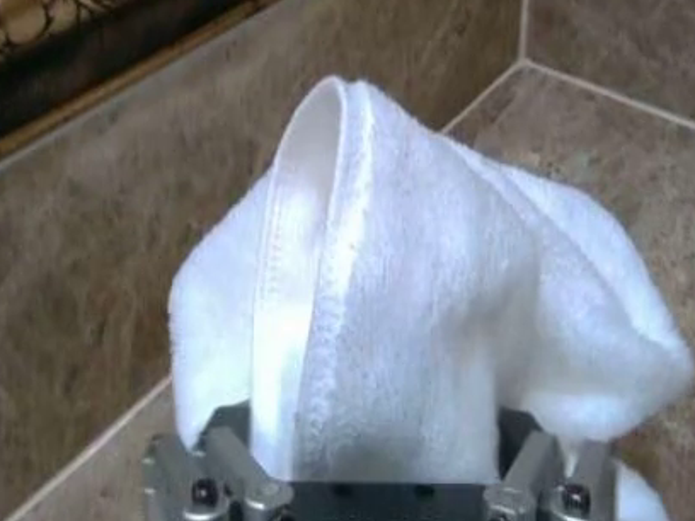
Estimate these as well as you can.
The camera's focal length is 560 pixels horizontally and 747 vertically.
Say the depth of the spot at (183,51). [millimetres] 242 millimetres.
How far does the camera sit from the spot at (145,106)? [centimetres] 23.7 centimetres.
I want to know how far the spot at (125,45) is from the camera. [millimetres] 221 millimetres.
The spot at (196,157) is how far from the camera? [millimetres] 263 millimetres.
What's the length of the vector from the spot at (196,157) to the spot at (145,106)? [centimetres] 3.3 centimetres.
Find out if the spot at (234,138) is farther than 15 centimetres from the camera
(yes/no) Yes.
